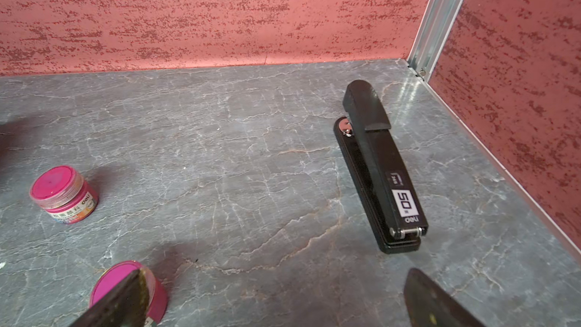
<question>How far off is the lid @ <56, 187> from the hand's fingertips?
A. 123 mm
B. 204 mm</question>
<answer>B</answer>
<question>Tell me how far the end effector's fingertips are from the stapler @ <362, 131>.
A. 110 mm
B. 250 mm
C. 377 mm
D. 165 mm</question>
<answer>D</answer>
